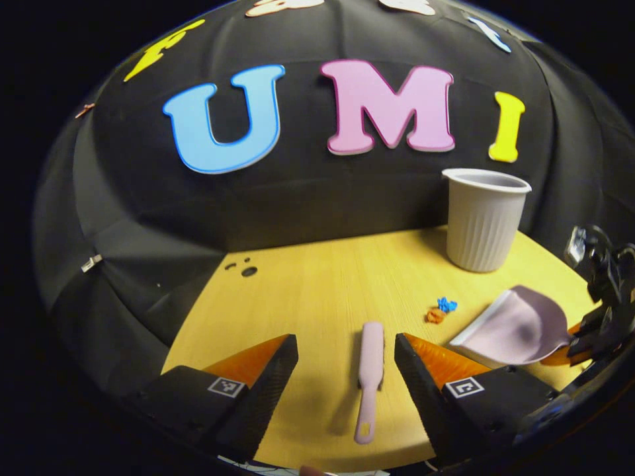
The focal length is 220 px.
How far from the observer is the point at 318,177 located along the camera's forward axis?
1.565ft

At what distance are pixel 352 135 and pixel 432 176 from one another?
0.244 meters

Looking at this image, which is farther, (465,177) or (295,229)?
(295,229)

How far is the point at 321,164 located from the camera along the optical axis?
1.495 feet

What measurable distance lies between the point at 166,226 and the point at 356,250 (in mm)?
596

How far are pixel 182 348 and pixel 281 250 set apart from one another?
44.3 cm

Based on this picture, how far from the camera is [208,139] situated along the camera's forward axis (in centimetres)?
38.6

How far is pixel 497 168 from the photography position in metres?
0.426

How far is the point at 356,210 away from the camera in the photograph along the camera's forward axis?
544 mm

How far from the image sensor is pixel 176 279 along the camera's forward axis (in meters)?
0.637

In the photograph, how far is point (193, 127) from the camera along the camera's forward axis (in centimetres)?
36.2

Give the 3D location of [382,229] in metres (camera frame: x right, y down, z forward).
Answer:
(0.193, -0.028, 0.606)

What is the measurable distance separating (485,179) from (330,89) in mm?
450

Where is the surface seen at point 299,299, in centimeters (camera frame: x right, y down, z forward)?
(-4.1, 15.4, 44.9)

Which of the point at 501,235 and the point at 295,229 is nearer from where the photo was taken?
the point at 501,235

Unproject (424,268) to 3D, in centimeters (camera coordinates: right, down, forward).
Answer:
(26.1, 8.4, 46.8)

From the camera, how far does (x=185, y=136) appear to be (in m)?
0.372

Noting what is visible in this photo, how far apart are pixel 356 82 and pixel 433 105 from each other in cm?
18.5

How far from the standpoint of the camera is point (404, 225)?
0.583 m

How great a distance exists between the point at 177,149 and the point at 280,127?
0.267 meters

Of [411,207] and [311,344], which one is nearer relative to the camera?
[311,344]
